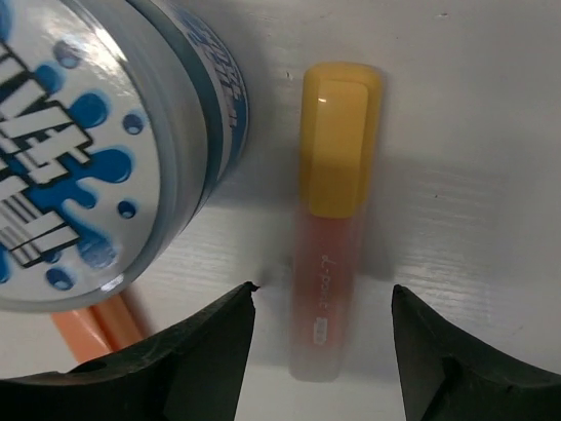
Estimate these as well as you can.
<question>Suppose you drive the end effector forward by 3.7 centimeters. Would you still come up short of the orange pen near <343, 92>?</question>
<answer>no</answer>
